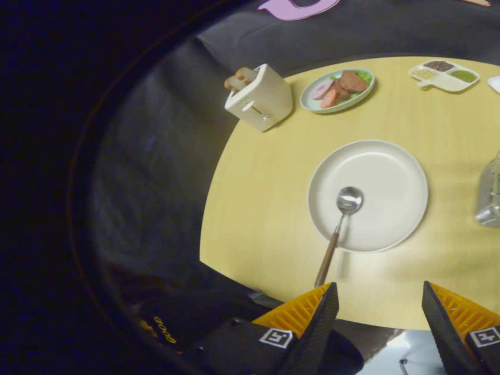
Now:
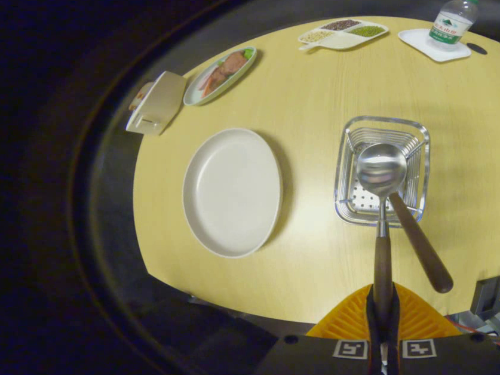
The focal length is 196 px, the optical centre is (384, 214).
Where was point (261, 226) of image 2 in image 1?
[394, 230]
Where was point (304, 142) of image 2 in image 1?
[437, 166]
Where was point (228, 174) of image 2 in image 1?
[360, 181]
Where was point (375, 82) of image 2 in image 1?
[483, 126]
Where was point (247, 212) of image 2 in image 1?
[378, 216]
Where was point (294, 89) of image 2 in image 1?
[420, 122]
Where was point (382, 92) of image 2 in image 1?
[490, 135]
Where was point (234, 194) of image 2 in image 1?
[365, 199]
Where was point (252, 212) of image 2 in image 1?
[385, 217]
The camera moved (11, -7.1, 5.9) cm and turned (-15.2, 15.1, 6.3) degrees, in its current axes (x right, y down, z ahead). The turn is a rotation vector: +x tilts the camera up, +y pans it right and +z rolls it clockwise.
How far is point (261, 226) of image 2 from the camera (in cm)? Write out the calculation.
In image 1: (394, 230)
Lens distortion: too large to triangulate
Depth by eye ≈ 24.5 cm
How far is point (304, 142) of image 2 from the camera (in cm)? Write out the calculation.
In image 1: (437, 166)
Lens distortion: too large to triangulate
Depth by eye ≈ 25.1 cm
